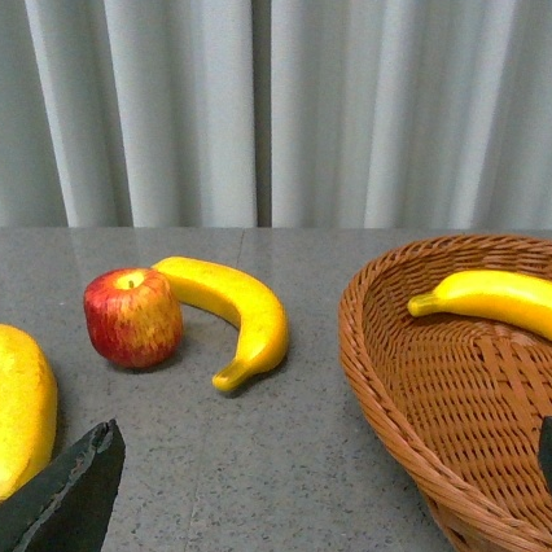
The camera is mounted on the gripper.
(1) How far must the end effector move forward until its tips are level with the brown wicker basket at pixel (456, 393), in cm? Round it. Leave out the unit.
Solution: 19
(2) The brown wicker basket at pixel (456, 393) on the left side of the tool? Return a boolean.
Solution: False
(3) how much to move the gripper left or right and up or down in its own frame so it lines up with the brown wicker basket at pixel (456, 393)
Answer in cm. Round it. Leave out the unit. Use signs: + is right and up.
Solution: 11, -14
